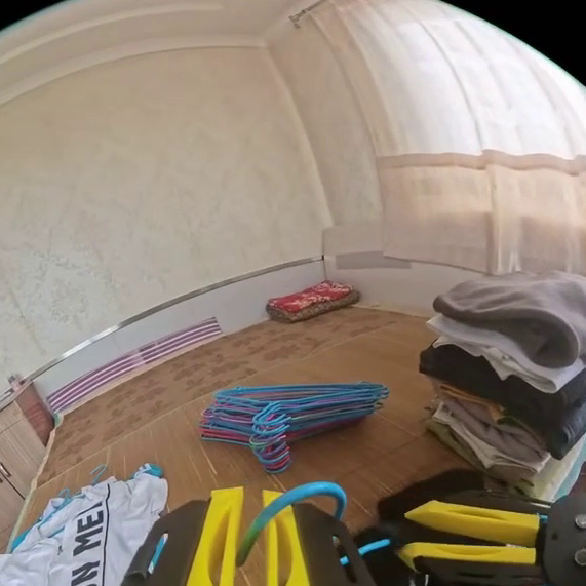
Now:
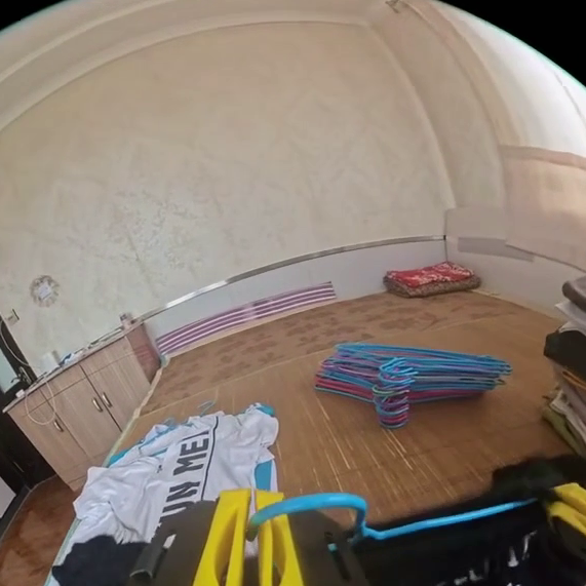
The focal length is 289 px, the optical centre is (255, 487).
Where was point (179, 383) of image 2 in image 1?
[72, 444]
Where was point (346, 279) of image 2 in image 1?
[229, 312]
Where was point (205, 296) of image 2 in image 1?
[95, 345]
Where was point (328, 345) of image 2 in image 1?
[213, 387]
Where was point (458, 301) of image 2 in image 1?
[338, 319]
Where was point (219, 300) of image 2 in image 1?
[107, 348]
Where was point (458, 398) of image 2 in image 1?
[340, 427]
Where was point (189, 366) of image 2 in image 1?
[82, 424]
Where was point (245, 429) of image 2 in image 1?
[135, 497]
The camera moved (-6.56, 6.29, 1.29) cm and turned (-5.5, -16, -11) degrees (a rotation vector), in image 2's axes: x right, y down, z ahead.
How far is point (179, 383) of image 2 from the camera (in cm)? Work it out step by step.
Same point in image 1: (72, 444)
Lens distortion: too large to triangulate
Estimated depth ≈ 133.7 cm
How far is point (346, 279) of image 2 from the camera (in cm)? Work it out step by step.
Same point in image 1: (229, 312)
Lens distortion: too large to triangulate
Estimated depth ≈ 160.2 cm
